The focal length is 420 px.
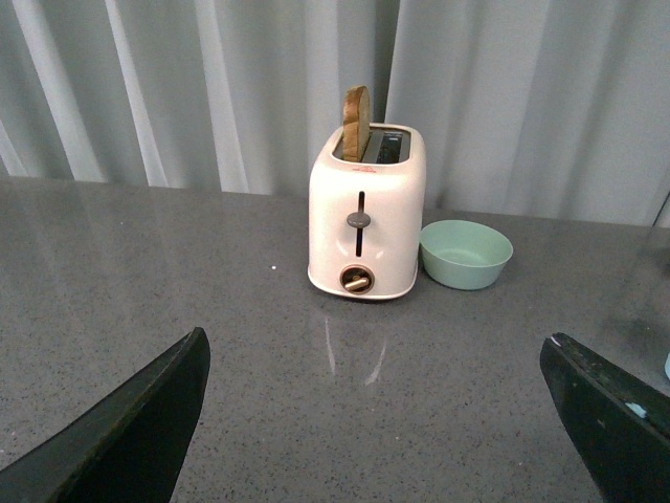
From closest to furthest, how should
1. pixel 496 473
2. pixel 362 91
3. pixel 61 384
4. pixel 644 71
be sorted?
1. pixel 496 473
2. pixel 61 384
3. pixel 362 91
4. pixel 644 71

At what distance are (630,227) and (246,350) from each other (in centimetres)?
66.1

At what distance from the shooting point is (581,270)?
0.578 m

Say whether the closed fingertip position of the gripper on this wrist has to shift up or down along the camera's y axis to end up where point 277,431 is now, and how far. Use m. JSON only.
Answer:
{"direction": "down", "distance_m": 0.127}

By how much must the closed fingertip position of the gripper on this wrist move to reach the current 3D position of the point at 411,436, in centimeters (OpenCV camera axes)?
(5.7, 13.1, 25.1)

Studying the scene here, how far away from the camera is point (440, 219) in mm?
718

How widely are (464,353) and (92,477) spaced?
42.0cm

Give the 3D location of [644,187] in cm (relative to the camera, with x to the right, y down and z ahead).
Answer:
(50.5, -11.4, 67.4)

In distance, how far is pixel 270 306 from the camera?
0.500m

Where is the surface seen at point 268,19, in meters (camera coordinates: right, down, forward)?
(-0.101, -0.364, 0.636)

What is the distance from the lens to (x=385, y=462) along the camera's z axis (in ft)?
1.091

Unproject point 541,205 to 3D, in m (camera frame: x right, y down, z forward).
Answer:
(0.364, -0.090, 0.731)

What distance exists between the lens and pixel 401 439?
35.0 cm

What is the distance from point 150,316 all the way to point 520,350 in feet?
1.361

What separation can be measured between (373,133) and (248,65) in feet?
0.798

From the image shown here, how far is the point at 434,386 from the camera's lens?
400 millimetres

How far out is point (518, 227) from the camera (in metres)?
0.690

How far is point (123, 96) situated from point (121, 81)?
0.029 meters

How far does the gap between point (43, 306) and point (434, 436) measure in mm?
467

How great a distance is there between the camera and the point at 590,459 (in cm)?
8.4

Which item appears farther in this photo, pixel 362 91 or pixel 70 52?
pixel 70 52

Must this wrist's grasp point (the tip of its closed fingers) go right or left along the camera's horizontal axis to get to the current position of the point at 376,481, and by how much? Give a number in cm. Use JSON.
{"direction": "right", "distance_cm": 2.3}

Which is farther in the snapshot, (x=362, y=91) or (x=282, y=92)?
(x=282, y=92)

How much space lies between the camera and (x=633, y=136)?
637 millimetres

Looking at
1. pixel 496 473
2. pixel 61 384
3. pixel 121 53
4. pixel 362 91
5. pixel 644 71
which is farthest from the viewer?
pixel 121 53

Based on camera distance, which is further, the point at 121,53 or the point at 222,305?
the point at 121,53

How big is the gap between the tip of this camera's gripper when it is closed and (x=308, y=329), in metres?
0.371
